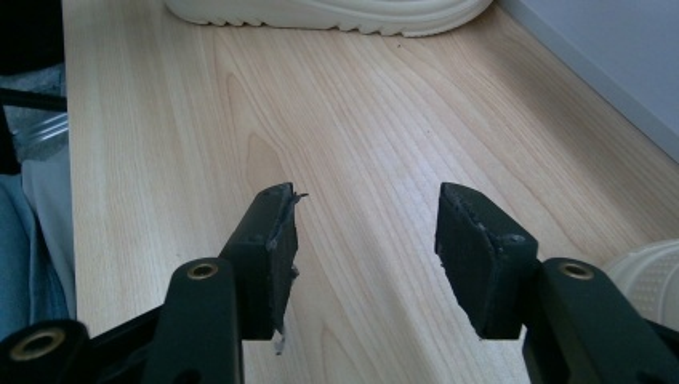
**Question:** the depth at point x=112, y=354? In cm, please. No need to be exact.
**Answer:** 6 centimeters.

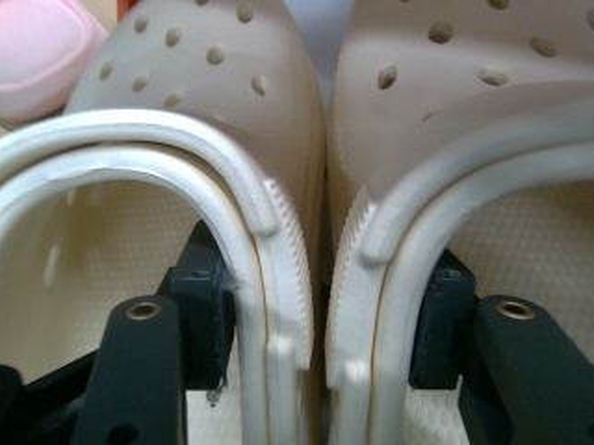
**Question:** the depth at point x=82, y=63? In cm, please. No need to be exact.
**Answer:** 23 centimeters.

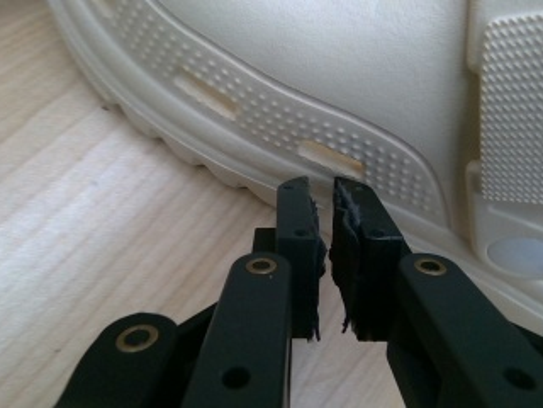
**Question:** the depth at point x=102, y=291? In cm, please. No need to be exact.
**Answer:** 11 centimeters.

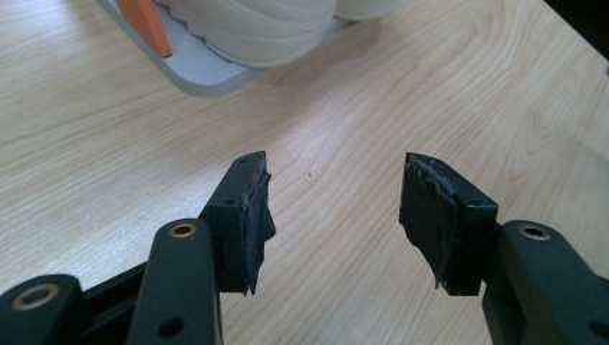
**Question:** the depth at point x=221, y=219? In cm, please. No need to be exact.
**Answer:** 7 centimeters.

